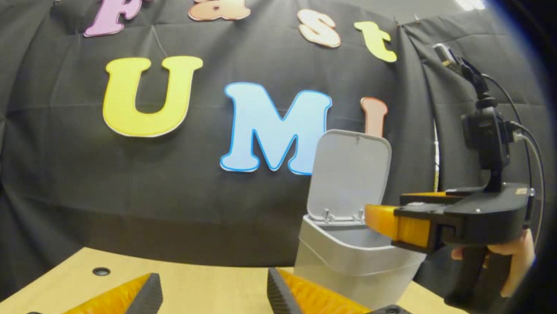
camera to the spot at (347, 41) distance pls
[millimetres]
1004
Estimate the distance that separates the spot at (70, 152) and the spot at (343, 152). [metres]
0.877
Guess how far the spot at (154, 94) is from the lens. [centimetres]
69.4
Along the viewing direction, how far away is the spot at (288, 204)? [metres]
0.812
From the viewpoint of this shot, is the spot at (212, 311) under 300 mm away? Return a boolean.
false
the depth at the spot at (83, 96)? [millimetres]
596
